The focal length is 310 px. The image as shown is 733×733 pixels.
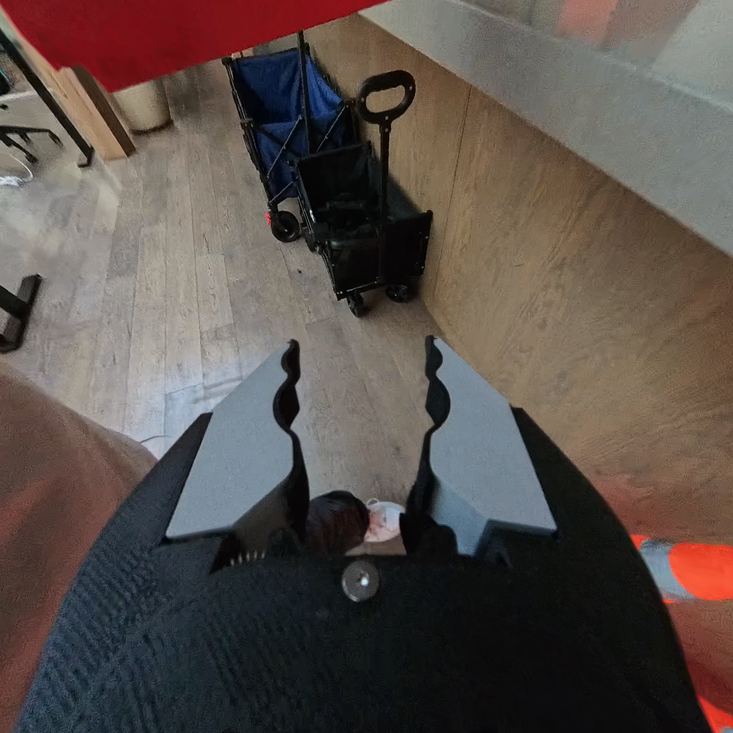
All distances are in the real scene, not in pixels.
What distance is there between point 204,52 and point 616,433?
3.002ft

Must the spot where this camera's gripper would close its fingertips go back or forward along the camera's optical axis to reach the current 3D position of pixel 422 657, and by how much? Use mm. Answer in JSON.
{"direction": "back", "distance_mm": 111}

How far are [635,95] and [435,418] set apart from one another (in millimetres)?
316

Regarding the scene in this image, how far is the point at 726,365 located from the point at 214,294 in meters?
1.838

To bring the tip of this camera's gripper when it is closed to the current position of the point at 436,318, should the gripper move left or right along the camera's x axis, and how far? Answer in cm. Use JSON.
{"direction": "right", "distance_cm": 33.5}

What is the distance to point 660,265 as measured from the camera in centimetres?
50.4

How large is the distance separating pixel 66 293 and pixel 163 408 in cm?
108.1

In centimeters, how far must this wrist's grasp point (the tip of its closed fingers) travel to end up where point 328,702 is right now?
12.7

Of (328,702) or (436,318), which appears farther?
(436,318)

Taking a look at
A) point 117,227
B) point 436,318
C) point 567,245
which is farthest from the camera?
point 117,227

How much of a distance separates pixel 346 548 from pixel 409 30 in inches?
36.27

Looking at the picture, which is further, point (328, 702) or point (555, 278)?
point (555, 278)

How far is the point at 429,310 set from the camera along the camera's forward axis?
1501 millimetres

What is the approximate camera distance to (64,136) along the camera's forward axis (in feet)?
9.609

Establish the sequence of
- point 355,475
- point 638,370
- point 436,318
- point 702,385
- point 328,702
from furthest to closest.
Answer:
point 436,318, point 355,475, point 638,370, point 702,385, point 328,702

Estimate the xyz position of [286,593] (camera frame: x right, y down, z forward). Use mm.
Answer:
(-13, 36, 49)

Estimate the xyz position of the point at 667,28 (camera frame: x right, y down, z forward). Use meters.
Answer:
(0.261, -0.293, 0.266)

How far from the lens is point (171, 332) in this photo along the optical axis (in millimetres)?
1521

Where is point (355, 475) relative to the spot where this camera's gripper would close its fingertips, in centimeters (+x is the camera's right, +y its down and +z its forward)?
(-3.9, 40.9, 96.4)

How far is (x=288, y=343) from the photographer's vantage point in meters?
0.130

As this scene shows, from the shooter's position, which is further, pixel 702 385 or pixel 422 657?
pixel 702 385

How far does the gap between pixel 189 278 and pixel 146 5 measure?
5.736 ft

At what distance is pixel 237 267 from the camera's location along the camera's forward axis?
175.4 cm

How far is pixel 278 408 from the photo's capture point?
0.093 meters

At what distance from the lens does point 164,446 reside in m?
1.212

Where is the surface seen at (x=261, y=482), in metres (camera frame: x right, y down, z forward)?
(-0.024, 0.027, 0.070)

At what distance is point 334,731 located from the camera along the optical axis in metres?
0.037
